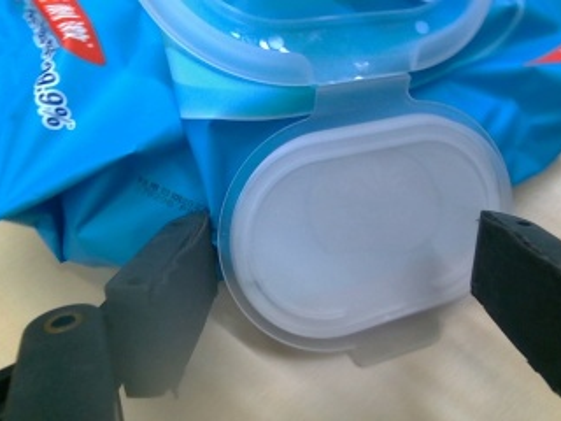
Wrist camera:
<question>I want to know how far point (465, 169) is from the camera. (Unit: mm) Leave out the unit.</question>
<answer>96</answer>
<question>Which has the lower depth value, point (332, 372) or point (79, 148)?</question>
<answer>point (79, 148)</answer>
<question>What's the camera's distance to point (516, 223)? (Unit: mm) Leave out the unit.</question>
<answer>80</answer>
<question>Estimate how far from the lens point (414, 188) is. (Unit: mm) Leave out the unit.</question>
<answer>94</answer>
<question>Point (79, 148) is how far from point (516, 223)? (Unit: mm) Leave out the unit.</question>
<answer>96</answer>
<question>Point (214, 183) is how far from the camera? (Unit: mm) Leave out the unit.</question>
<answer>89</answer>
